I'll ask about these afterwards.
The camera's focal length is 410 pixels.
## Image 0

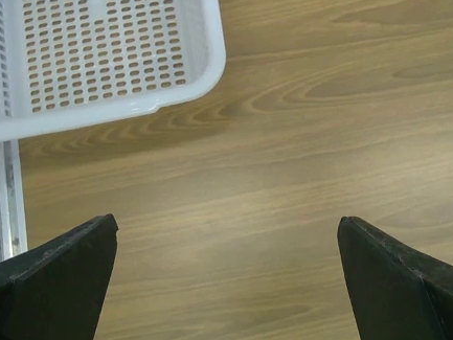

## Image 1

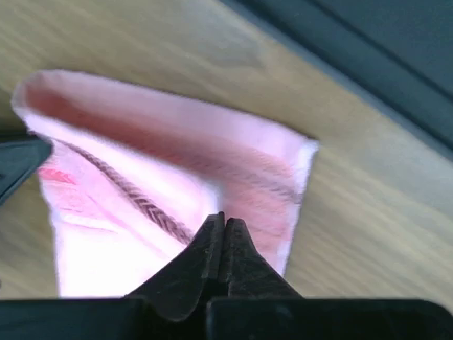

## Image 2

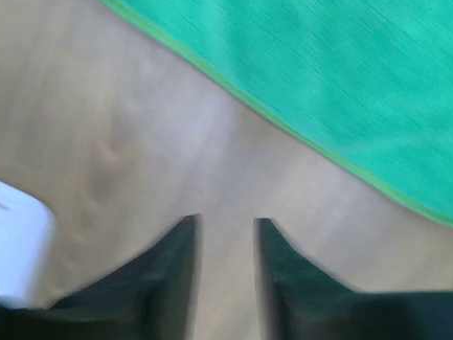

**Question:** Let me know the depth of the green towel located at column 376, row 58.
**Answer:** 197 mm.

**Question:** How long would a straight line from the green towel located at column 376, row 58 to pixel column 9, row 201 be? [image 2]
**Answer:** 209 mm.

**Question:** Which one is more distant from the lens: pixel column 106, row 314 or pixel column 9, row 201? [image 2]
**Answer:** Pixel column 9, row 201.

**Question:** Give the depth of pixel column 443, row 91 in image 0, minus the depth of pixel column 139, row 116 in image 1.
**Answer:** 180 mm.

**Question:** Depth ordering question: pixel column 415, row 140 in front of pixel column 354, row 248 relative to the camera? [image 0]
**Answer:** No.

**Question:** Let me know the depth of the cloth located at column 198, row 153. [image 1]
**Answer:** 233 mm.

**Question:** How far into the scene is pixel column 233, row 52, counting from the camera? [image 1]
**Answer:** 205 mm.

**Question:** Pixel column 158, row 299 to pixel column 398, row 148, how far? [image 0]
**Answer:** 285 mm.

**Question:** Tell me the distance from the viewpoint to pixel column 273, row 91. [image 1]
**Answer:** 207 mm.

